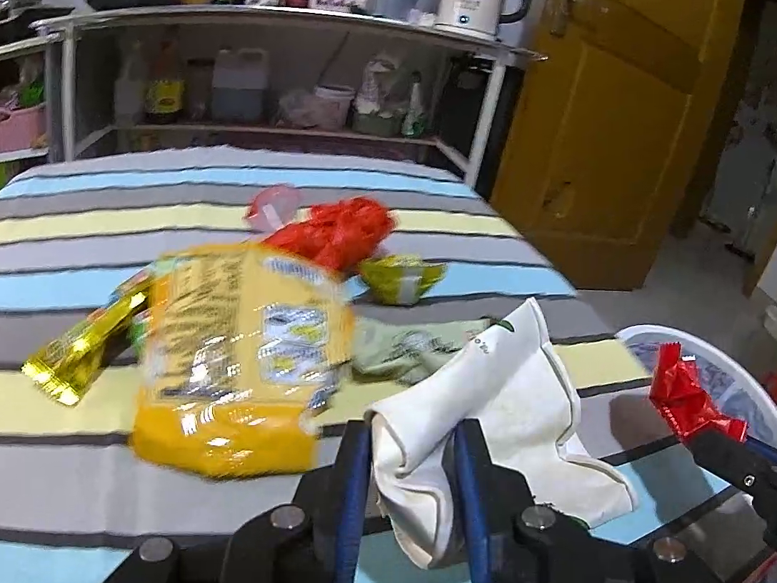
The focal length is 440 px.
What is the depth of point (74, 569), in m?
0.108
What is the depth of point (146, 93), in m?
0.932
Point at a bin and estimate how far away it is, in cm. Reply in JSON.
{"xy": [774, 414], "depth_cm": 34.8}
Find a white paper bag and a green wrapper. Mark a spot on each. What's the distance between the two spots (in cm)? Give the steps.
White paper bag: pixel (503, 421), depth ≈ 12.6 cm
Green wrapper: pixel (403, 278), depth ≈ 27.8 cm
Gap across the image ≈ 6.4 cm
Depth gap = 27.8 − 12.6 = 15.2 cm
Distance = √(gap across the image² + depth gap²) = √(6.4² + 15.2²) = 16.5 cm
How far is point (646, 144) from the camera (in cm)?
121.4
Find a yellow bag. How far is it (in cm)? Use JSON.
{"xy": [238, 357], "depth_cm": 17.8}
